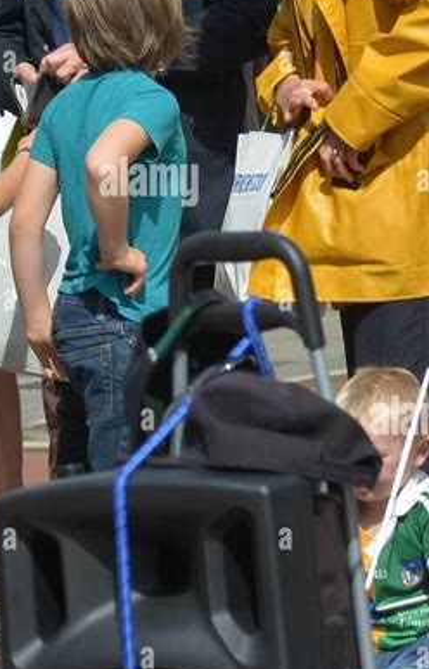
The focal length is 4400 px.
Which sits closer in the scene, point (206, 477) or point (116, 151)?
point (206, 477)

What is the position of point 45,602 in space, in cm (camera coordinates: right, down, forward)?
(-24, 39, 636)

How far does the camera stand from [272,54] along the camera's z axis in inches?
413

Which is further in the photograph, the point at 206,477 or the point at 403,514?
the point at 403,514

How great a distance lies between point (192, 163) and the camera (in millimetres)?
10444

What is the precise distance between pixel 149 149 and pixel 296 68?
0.90 m

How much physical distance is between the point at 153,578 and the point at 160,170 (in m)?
3.48

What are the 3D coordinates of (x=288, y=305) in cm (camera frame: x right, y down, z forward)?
(16, -6, 964)

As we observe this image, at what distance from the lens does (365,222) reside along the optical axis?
9.73 m

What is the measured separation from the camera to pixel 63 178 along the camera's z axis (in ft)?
31.7

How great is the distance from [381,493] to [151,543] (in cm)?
319

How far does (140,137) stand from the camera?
9.28 meters

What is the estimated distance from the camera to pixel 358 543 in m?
6.55

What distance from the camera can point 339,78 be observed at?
9.98m

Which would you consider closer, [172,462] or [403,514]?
[172,462]

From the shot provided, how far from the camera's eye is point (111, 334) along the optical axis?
949cm

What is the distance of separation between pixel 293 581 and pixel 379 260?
378 cm

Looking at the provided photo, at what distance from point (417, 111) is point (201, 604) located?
3.69m

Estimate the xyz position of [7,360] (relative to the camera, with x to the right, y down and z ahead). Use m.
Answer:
(-0.51, 0.06, 10.85)

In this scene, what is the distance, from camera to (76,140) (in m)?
9.59

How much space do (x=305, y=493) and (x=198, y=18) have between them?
4385 millimetres
